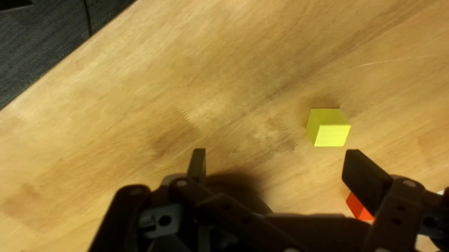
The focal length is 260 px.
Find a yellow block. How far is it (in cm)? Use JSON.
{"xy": [328, 128], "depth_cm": 26.8}
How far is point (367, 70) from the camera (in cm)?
26.9
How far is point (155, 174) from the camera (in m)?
0.32
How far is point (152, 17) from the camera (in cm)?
22.4
